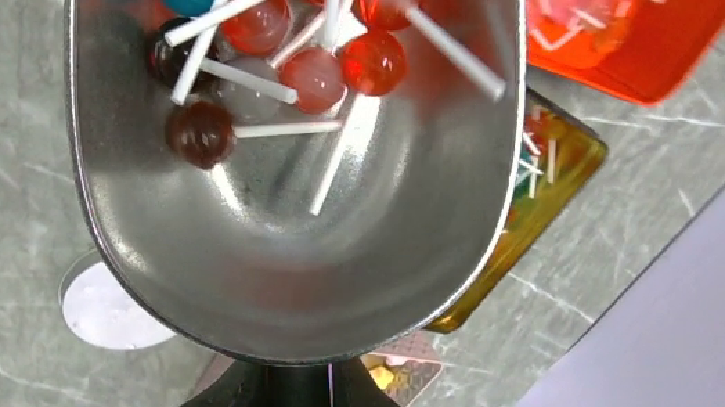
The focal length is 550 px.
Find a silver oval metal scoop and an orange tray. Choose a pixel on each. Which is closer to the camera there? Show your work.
Silver oval metal scoop: at (222, 249), depth ≈ 11.5 cm
Orange tray: at (671, 35), depth ≈ 31.7 cm
Depths: 11.5 < 31.7
Closer to the camera: silver oval metal scoop
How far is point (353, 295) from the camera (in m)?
0.115
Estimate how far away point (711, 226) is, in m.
0.551
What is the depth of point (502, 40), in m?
0.098
